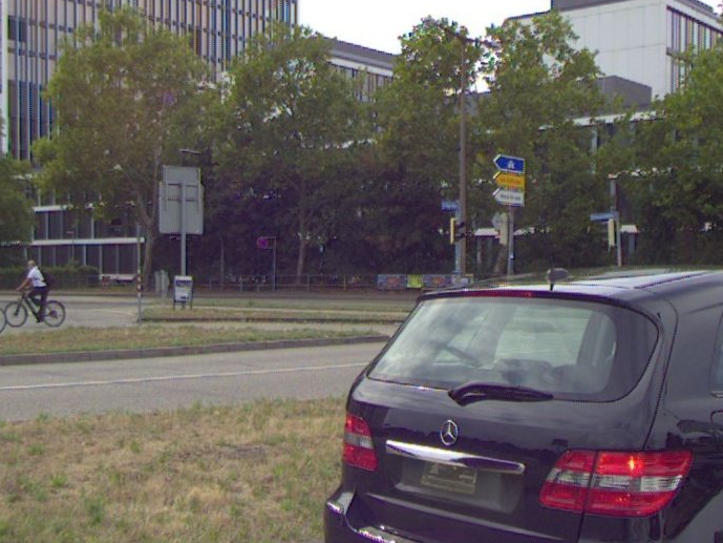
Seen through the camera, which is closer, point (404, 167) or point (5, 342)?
point (5, 342)

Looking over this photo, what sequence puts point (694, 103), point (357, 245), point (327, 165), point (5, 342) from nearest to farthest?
point (5, 342) → point (694, 103) → point (327, 165) → point (357, 245)

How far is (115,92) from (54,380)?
53.8 m

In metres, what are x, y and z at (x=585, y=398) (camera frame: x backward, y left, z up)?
(-3.49, -0.74, -0.41)

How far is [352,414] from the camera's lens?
4.30 metres

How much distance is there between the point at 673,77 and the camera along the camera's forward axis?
45264 millimetres

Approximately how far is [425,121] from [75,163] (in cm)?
2526

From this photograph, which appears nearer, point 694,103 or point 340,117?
point 694,103

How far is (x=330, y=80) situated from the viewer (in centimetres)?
5281

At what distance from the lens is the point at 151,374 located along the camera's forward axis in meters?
12.9

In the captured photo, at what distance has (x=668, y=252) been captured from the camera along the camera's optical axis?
153ft

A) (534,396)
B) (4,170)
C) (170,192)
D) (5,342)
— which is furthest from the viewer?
(4,170)

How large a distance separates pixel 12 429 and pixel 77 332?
12.6 m

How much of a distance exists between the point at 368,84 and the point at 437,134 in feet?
13.8

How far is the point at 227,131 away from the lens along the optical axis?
55.4 meters

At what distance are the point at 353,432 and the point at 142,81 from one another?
214 ft

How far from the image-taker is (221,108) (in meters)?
56.1

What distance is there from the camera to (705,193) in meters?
45.5

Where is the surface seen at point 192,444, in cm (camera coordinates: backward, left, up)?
(-732, 122, -119)

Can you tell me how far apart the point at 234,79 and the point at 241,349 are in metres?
39.6

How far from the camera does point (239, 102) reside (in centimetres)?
5787

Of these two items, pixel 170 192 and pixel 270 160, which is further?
pixel 270 160

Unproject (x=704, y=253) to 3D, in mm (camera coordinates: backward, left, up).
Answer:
(-45528, -14777, 729)
